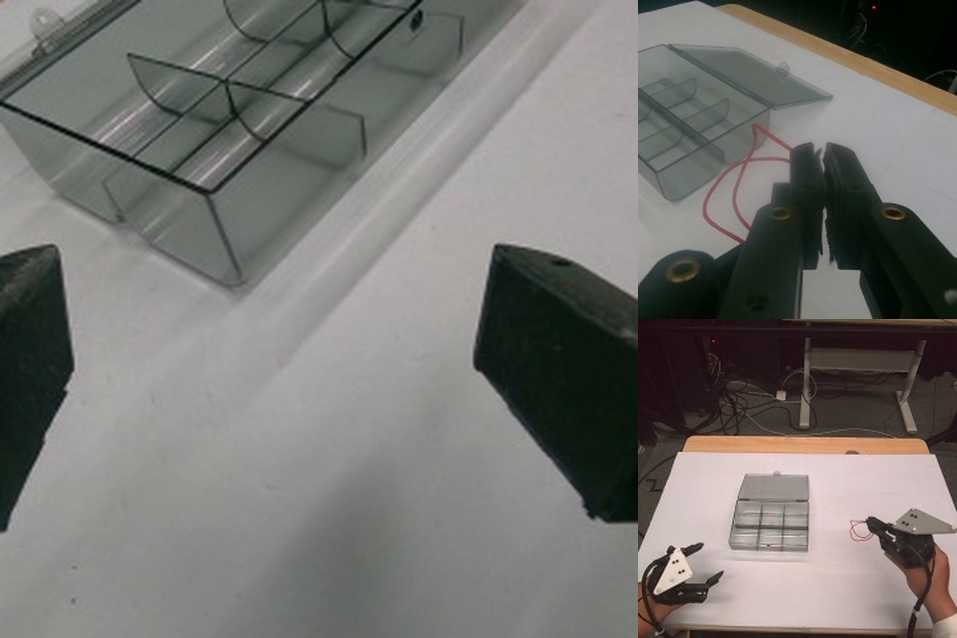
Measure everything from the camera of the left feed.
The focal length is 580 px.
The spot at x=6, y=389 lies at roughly 7.7 cm from the camera.
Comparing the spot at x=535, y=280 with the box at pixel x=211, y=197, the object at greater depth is the box at pixel x=211, y=197.
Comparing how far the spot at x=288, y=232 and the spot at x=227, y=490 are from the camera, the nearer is the spot at x=227, y=490.
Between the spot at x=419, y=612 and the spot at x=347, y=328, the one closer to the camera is the spot at x=419, y=612.
